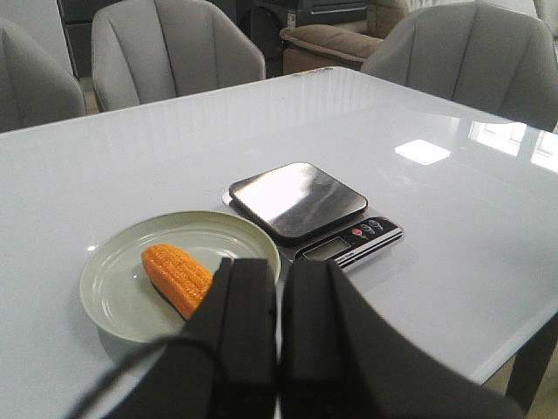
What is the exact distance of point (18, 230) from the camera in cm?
53.6

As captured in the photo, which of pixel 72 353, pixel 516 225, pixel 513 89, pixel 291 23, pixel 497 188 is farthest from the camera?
pixel 291 23

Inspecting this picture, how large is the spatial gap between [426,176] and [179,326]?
44.5cm

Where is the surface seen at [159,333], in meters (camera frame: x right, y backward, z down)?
(-0.109, -0.391, 0.130)

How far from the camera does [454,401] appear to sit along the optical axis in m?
0.06

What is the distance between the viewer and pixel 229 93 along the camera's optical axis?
0.98 metres

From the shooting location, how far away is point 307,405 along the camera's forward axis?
0.08 m

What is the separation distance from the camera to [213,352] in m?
0.07

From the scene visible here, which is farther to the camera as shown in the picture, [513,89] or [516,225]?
[513,89]

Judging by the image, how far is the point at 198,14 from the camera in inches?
47.82

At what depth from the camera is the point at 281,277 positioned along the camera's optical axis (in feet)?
1.52

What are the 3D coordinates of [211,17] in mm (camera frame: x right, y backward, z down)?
(-195, -1223, -489)

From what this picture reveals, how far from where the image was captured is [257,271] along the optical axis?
4.12 inches

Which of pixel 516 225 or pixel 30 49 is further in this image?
pixel 30 49

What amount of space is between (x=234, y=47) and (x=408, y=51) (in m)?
0.48

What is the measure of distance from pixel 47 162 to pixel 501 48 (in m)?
1.03

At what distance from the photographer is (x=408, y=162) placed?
2.316 ft

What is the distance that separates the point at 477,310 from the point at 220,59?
101.6 cm

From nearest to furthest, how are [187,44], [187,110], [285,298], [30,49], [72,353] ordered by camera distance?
[285,298]
[72,353]
[187,110]
[30,49]
[187,44]

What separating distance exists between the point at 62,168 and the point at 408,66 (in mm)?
884

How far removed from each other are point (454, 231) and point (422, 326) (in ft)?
0.57

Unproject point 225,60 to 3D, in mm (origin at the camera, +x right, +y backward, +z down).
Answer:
(-157, -1236, -373)

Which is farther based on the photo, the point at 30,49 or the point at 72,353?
the point at 30,49
